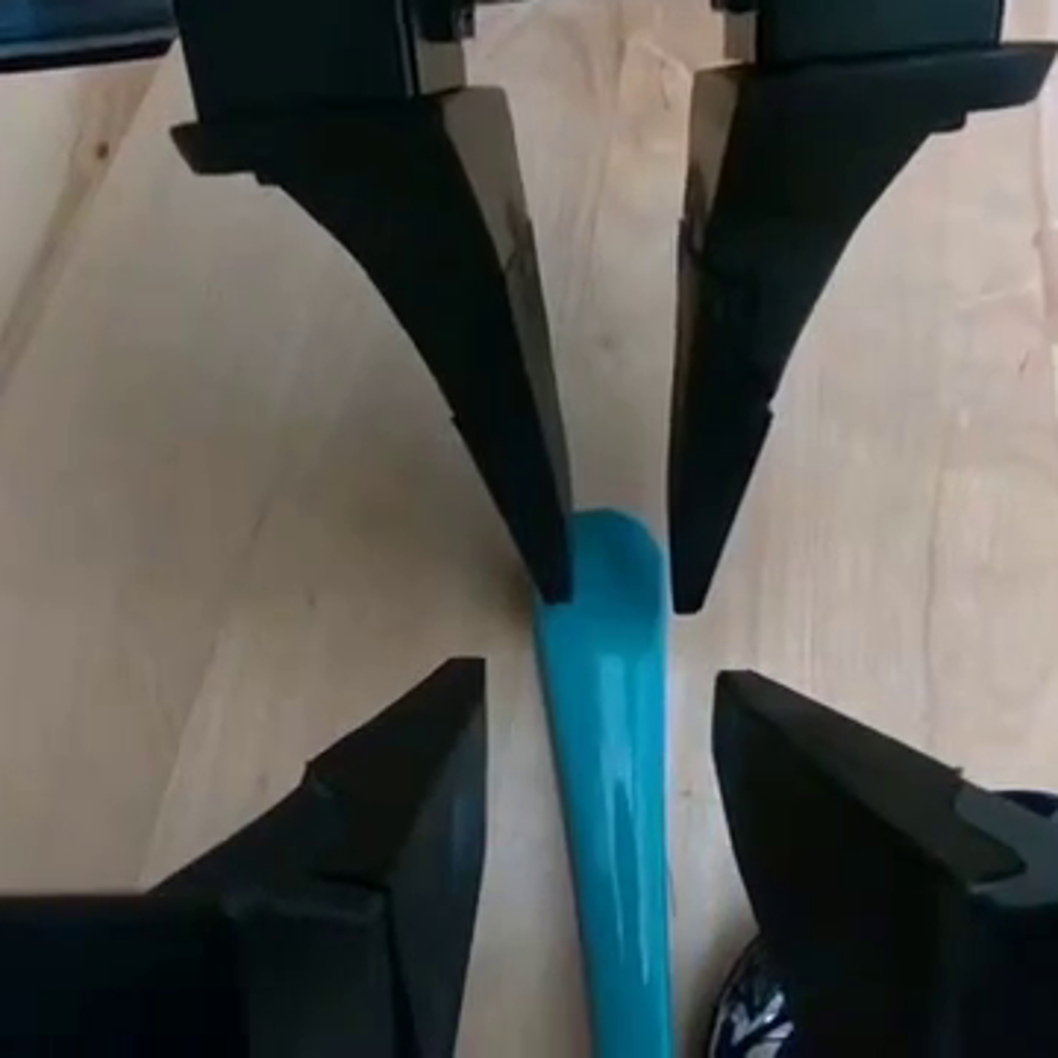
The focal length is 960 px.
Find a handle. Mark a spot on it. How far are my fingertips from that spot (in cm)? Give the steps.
Where the fingertips would meet: at (608, 697), depth ≈ 10.9 cm
Handle: at (603, 565), depth ≈ 14.8 cm
Forward = object depth - fingertip depth = 14.8 - 10.9 = 3.9 cm
Right of the fingertips ≈ 0.3 cm
Down from the fingertips ≈ -1.4 cm
Distance = √(forward² + right² + down²) = √(3.9² + 0.3² + (-1.4)²) = 4.2 cm
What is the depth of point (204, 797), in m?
0.13
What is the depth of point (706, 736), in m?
0.14
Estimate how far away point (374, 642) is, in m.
0.15
